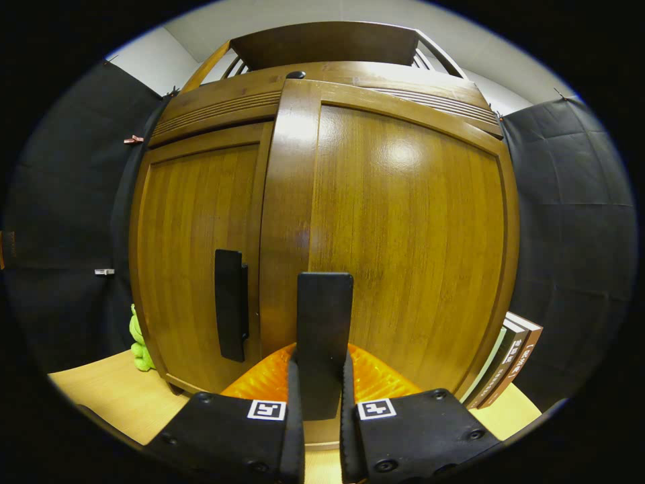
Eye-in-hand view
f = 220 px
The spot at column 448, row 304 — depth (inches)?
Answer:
6.3 in
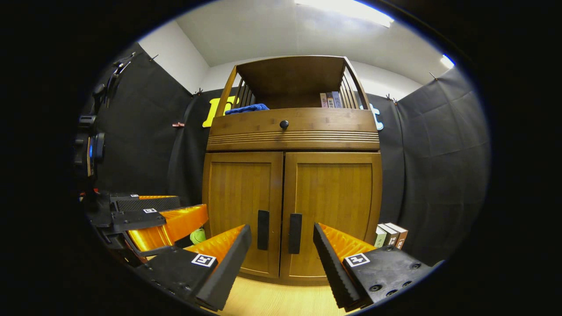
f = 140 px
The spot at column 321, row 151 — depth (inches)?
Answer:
15.3 in
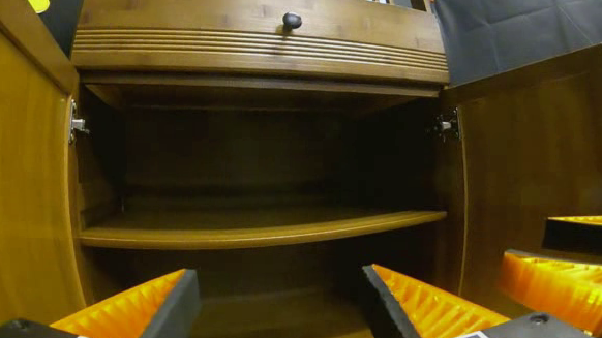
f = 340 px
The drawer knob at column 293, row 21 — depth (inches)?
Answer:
15.3 in
